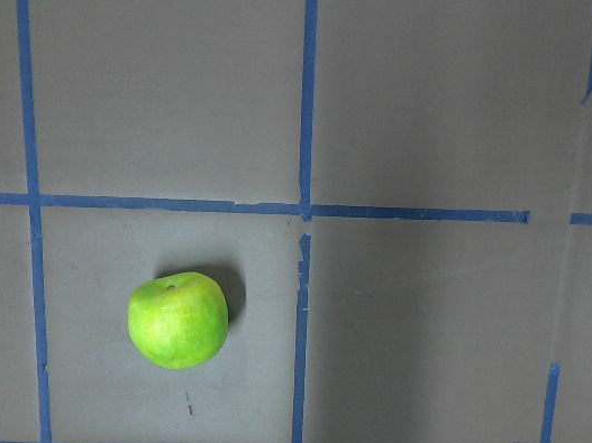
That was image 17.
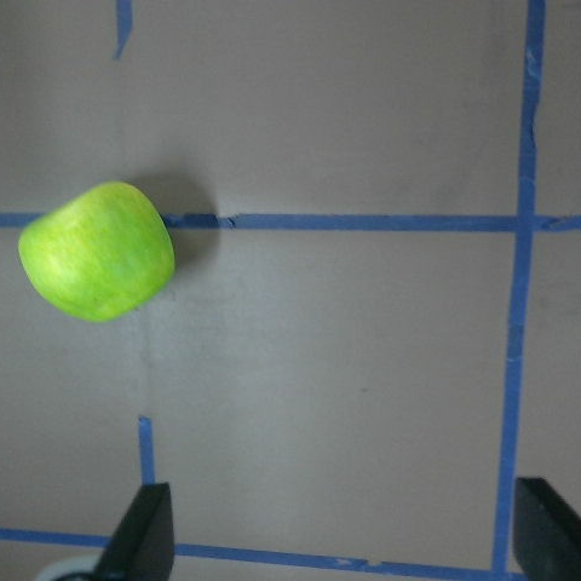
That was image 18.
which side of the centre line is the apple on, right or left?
left

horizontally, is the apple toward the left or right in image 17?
left

